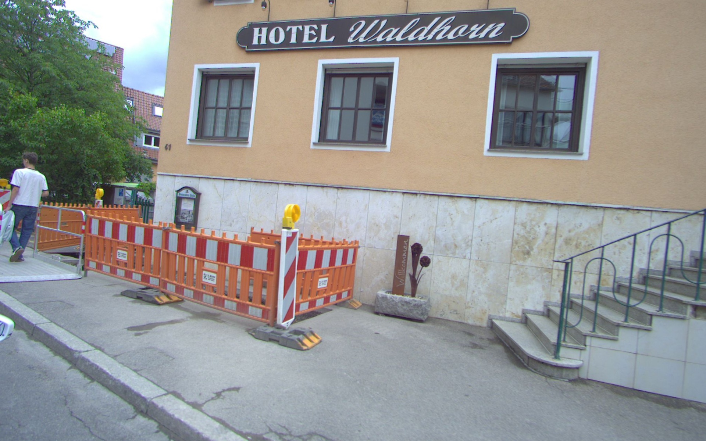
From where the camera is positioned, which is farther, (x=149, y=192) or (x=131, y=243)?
(x=149, y=192)

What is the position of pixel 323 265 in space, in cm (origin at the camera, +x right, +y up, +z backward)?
(-45, -49, -521)

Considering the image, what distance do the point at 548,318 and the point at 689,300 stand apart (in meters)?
1.85

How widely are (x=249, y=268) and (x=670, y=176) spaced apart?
6.08m

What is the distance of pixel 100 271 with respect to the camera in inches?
236

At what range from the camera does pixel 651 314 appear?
13.1 feet

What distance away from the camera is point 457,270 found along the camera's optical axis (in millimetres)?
6094

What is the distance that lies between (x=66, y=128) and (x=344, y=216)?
33.3ft

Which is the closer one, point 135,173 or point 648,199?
point 648,199

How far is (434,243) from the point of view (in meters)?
6.20

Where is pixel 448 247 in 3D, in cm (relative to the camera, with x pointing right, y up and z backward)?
(159, -27, -614)

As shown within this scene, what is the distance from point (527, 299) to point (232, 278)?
17.6 feet

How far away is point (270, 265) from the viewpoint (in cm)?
428

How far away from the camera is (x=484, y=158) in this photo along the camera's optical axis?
19.6 ft

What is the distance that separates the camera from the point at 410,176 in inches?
248

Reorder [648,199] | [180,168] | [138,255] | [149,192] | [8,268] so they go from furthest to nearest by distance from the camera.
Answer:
[149,192]
[138,255]
[180,168]
[8,268]
[648,199]

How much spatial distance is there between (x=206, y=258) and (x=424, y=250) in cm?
342

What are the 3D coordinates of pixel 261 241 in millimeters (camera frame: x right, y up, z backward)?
(-1761, -196, -6852)

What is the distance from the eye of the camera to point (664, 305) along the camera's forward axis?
4.13m

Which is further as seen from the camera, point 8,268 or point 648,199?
point 8,268

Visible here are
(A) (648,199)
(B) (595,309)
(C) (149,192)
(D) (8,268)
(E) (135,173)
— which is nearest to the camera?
(B) (595,309)

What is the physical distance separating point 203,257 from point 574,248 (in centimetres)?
546

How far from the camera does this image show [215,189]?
7391 mm
